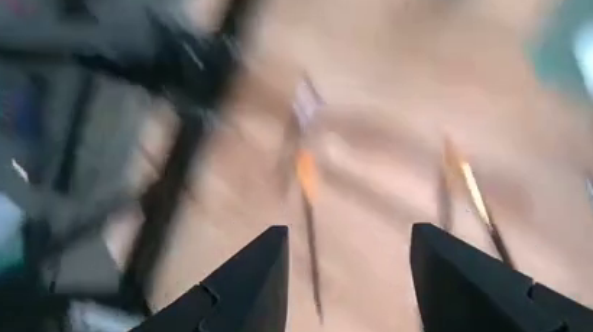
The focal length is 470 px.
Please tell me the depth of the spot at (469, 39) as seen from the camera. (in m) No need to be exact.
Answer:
0.43
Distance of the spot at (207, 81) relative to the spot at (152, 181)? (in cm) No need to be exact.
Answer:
19
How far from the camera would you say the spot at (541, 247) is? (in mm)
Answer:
355
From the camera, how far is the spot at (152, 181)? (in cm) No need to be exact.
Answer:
75
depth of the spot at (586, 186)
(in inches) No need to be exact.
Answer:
13
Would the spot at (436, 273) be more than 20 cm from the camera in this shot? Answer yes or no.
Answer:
no
